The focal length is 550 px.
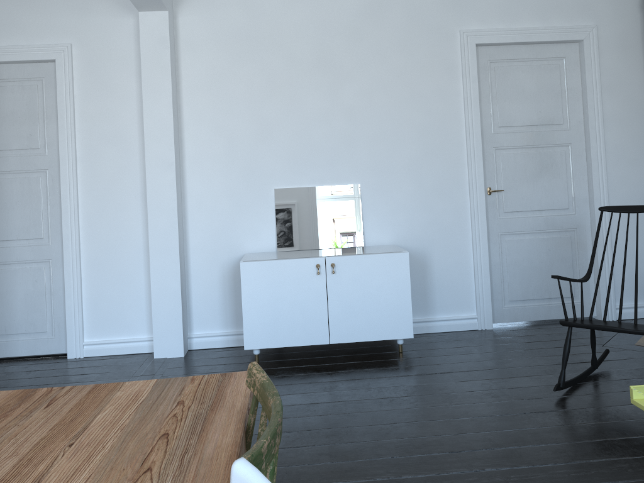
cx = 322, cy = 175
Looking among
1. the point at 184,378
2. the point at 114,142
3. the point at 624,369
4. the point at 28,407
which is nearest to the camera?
the point at 28,407

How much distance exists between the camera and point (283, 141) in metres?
4.49

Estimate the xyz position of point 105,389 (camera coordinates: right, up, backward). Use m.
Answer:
(-0.57, -0.56, -1.46)

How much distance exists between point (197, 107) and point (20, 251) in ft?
5.92

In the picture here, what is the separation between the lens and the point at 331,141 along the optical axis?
452 cm

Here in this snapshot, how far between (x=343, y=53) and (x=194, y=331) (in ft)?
8.34

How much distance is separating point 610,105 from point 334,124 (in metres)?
2.34

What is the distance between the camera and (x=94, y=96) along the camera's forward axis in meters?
4.41

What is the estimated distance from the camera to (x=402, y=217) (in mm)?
4534

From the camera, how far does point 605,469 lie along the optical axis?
227 cm

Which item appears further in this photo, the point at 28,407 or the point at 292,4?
the point at 292,4

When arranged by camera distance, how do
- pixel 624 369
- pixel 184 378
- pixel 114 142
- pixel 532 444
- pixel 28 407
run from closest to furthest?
1. pixel 28 407
2. pixel 184 378
3. pixel 532 444
4. pixel 624 369
5. pixel 114 142

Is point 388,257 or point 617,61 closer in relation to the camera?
point 388,257

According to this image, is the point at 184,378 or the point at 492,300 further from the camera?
the point at 492,300

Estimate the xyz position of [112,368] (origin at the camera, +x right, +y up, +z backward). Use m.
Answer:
(-1.52, -1.40, -4.01)

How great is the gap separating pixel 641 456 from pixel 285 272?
7.54ft

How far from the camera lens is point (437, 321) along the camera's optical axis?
4507mm

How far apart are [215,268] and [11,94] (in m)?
2.15

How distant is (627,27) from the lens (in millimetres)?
4700

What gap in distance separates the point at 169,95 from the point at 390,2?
1949 mm

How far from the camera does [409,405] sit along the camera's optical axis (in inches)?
120

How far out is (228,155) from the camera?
4.46 metres

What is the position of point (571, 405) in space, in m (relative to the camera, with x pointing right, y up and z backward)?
(1.32, -1.22, -2.93)
